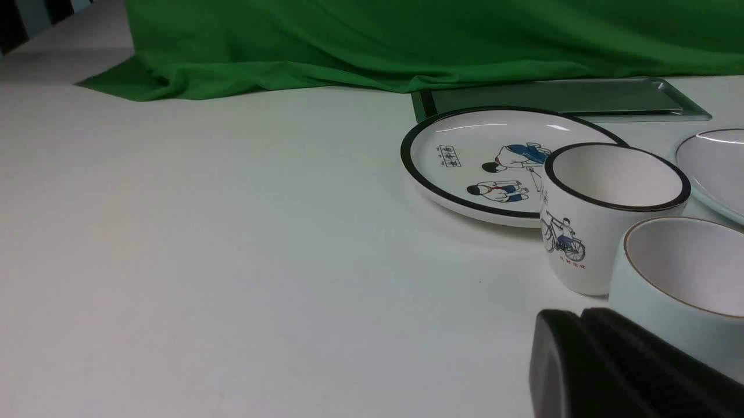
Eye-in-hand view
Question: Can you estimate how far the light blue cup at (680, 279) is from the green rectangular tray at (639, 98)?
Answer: About 0.368 m.

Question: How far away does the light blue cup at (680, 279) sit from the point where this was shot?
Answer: That's 0.269 m.

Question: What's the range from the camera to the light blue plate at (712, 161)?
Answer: The camera is 0.431 m from the light blue plate at (712, 161).

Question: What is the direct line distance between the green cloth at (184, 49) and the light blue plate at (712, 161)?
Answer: It comes to 0.546 m.

